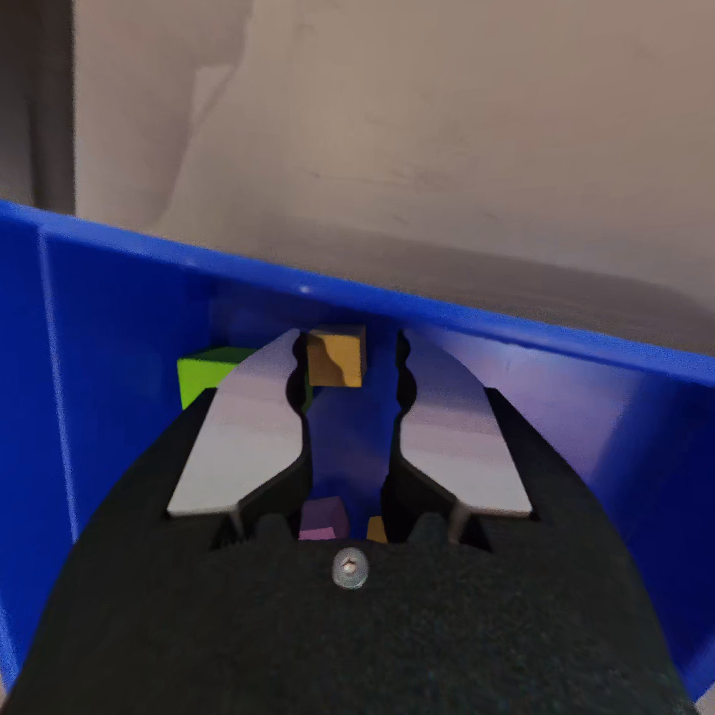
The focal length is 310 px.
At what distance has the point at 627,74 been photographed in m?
0.12

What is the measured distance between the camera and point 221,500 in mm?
63

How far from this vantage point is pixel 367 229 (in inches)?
5.92

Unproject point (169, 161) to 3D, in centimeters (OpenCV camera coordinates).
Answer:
(-9.3, -9.7, 15.1)

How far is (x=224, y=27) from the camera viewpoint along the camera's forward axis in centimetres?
13.2

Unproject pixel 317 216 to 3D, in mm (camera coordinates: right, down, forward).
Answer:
(-20, -70, 151)

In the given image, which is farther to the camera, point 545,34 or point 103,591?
point 545,34

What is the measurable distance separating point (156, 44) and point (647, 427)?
300 millimetres

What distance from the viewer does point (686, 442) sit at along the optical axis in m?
0.16

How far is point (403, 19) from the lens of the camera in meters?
0.12

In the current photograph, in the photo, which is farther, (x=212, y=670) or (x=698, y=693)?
(x=698, y=693)

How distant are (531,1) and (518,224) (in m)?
0.08

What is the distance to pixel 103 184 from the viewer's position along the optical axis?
158 millimetres

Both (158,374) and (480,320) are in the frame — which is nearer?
(480,320)

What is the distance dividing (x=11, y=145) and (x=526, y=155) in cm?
25.6

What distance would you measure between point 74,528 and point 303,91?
0.21 m

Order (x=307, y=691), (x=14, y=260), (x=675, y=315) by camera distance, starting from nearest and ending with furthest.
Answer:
(x=307, y=691), (x=14, y=260), (x=675, y=315)

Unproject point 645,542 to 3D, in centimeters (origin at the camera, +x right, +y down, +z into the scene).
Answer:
(15.9, 10.2, 17.2)

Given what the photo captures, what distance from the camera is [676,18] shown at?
0.378 feet

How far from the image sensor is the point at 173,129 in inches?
5.78

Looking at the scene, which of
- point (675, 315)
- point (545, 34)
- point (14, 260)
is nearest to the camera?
point (14, 260)

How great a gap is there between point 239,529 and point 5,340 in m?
0.09

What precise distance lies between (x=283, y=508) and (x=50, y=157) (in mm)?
216
